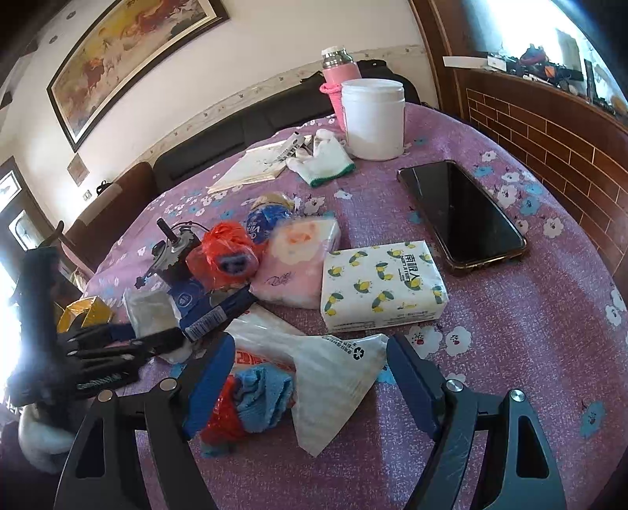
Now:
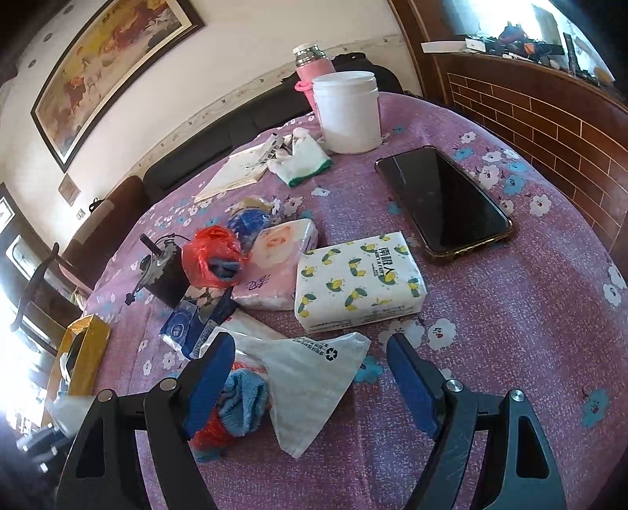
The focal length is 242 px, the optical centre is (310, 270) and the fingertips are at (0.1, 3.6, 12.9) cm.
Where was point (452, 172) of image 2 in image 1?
[472, 188]
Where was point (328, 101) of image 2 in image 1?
[356, 105]
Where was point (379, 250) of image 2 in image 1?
[405, 256]
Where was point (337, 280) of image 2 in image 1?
[365, 282]
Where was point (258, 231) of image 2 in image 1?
[279, 227]
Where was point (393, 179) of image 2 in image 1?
[414, 189]
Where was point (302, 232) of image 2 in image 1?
[327, 232]
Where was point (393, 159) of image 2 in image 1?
[414, 170]
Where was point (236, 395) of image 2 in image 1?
[258, 389]
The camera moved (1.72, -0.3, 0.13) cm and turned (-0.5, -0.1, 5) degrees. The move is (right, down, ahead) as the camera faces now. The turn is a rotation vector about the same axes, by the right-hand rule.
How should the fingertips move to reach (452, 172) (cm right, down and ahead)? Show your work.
Match in image 1: (472, 188)
Lens distortion: too large to triangulate
Depth ≈ 18.5 cm
Right of the camera ≈ 13.4 cm
Down from the camera ≈ -9.3 cm
From the fingertips = (right, down, depth) - fingertips = (13.4, -9.3, 18.5) - (0.1, 3.6, 12.9) = (13.3, -12.9, 5.6) cm
Between the fingers? no
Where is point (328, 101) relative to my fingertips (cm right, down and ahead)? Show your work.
Match in image 1: (356, 105)
Lens distortion: too large to triangulate
Depth ≈ 23.7 cm
Right of the camera ≈ 2.2 cm
Down from the camera ≈ -20.4 cm
From the fingertips = (right, down, depth) - fingertips = (2.2, -20.4, 23.7) - (0.1, 3.6, 12.9) = (2.1, -24.0, 10.8) cm
Between the fingers? no
